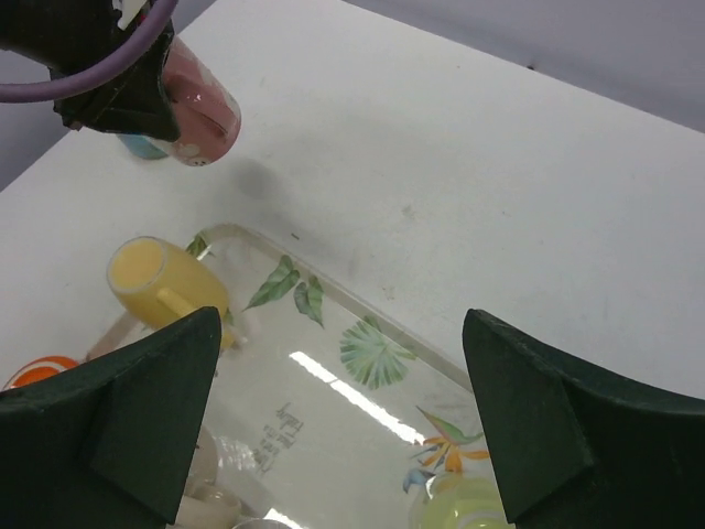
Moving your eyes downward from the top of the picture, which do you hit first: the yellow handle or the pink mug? the pink mug
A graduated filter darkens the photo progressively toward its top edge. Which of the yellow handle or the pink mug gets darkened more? the pink mug
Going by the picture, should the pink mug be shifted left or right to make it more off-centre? left
